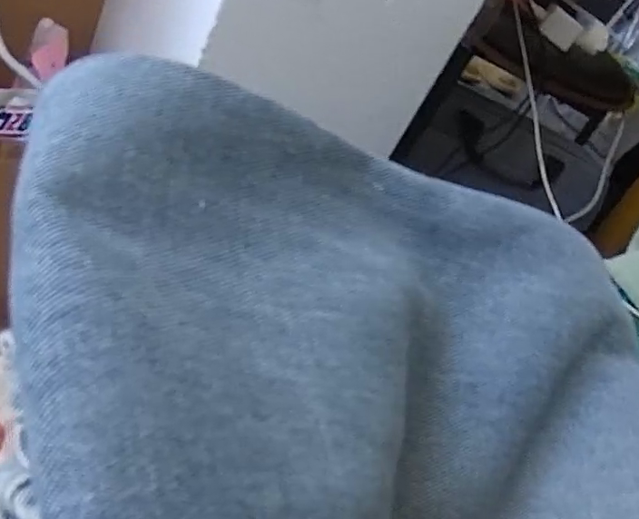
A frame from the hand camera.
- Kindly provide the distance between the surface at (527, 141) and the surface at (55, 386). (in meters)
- Roughly 0.898 m.
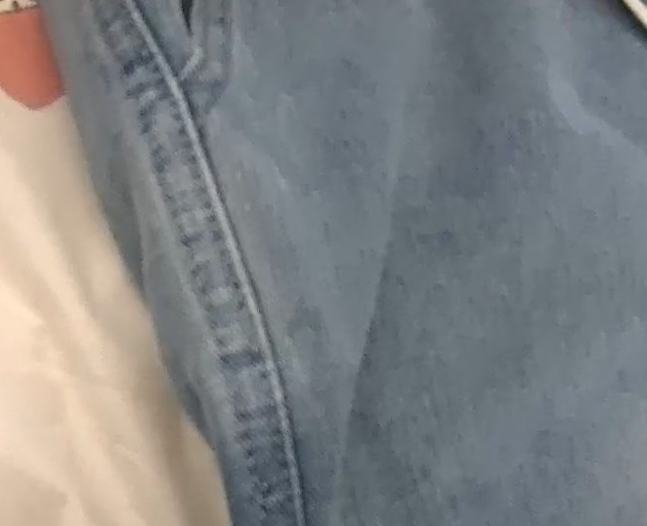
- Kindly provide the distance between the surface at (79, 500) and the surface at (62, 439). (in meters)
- Roughly 0.014 m.
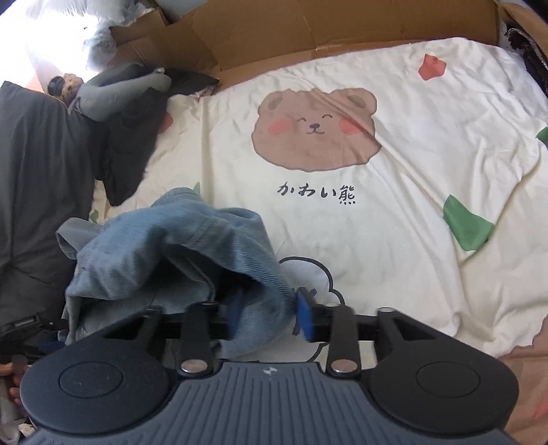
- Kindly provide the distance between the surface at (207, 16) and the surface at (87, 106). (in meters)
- Roughly 0.360 m.
